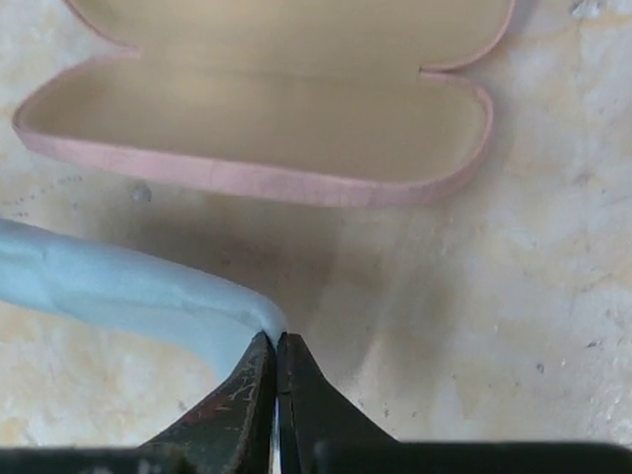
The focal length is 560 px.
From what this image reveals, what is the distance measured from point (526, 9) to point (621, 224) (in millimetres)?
72

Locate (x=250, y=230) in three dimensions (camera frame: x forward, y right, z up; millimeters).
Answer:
(212, -25, 2)

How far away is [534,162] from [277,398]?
12.0 cm

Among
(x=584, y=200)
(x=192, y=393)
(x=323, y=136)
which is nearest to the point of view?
(x=584, y=200)

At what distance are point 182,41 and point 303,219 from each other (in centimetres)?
8.5

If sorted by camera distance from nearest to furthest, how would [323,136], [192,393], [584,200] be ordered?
[584,200]
[323,136]
[192,393]

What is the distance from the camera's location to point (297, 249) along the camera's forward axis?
206 mm

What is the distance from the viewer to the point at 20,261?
0.173m

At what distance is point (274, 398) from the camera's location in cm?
10.4

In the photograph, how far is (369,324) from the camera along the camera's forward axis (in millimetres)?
198

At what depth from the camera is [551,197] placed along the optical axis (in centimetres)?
17.6

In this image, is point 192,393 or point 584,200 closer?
point 584,200

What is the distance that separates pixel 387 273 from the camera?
0.640 ft

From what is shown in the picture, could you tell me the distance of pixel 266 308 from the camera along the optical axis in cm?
14.4

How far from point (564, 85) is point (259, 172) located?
9.8 centimetres

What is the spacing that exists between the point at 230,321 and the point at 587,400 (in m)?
0.115

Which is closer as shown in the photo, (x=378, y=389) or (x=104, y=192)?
(x=378, y=389)

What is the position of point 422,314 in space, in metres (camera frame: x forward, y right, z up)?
(0.191, 0.036, -0.027)

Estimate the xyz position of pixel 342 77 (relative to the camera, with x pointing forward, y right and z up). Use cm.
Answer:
(19.7, 0.9, 5.5)

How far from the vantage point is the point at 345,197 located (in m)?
0.147

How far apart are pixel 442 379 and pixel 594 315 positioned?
5.2cm

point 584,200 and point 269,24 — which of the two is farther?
point 269,24

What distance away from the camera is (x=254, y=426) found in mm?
84
